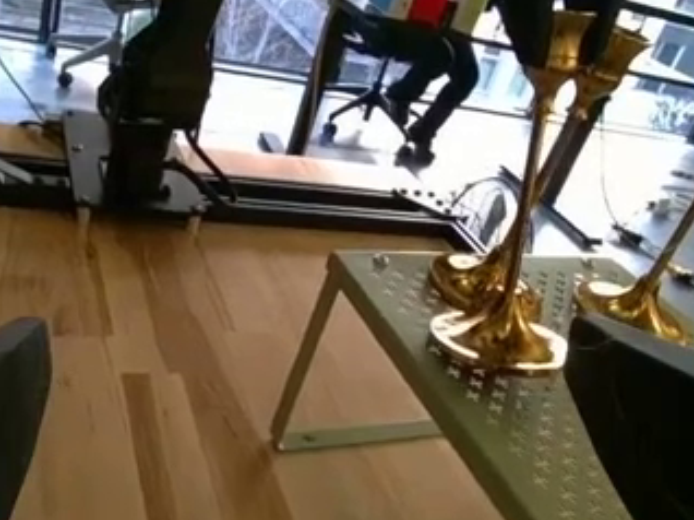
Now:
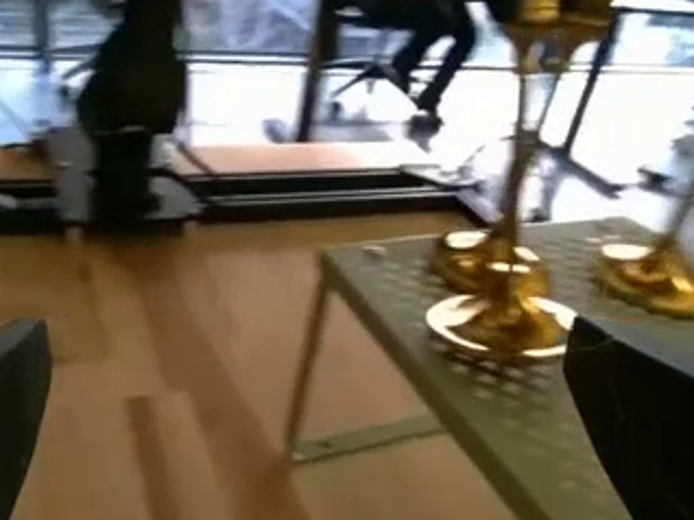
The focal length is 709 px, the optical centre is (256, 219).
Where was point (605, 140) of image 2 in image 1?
[585, 195]
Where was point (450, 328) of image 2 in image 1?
[448, 336]
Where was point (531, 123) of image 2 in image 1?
[540, 161]
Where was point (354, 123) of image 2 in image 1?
[346, 147]
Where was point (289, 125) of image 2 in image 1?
[283, 140]
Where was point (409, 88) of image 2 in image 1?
[405, 119]
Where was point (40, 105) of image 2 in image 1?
[40, 89]
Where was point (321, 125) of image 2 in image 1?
[315, 144]
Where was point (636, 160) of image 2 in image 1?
[612, 217]
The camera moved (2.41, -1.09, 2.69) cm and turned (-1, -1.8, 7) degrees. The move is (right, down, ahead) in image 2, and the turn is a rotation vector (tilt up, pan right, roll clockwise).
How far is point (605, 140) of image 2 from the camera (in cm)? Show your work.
Same point in image 1: (585, 195)
Lens distortion: small
Corrected for the turn = (585, 195) rotated by (1, 1.8, -7) degrees = (607, 140)
Shift in x = 607 - 605 = 2 px, too small to triangulate
Estimated depth: about 354.9 cm
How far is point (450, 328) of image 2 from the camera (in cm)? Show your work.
Same point in image 1: (448, 336)
Lens distortion: small
Corrected for the turn = (448, 336) rotated by (1, 1.8, -7) degrees = (484, 299)
Shift in x = 484 - 450 = 34 px
Pixels from centre = 484 - 256 = 228 px
Depth = (focal length * move right - pixels from centre * move ahead) / shift = (709 * 2.41 - 228 * 2.69) / 34 = (1708.69 - 613.32) / 34 = 1095.37 / 34 = 32.2 cm
